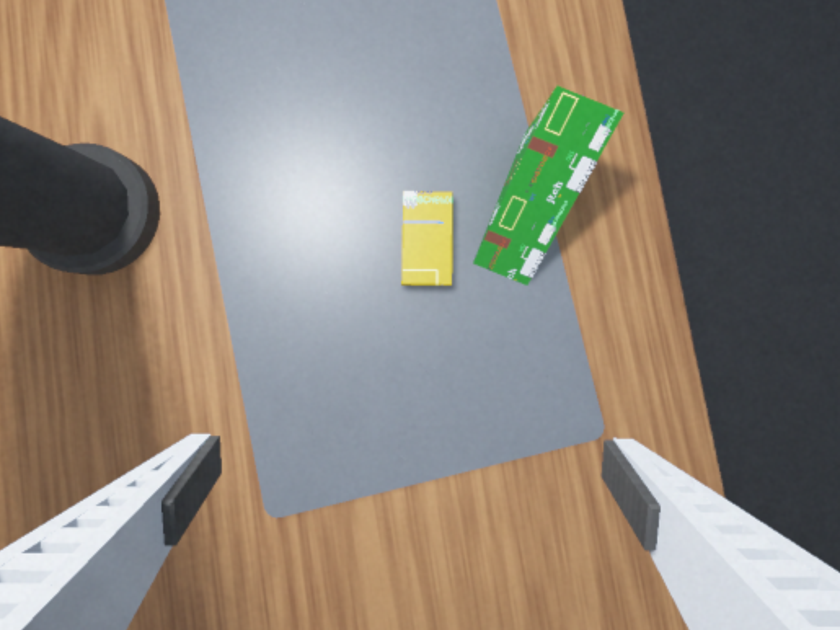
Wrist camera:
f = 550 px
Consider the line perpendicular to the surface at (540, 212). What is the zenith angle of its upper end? 40°
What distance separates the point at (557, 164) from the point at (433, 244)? 0.10 metres
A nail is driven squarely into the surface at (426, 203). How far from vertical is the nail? 0°
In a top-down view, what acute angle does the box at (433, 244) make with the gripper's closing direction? 90°
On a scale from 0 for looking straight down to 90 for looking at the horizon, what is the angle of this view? 2°
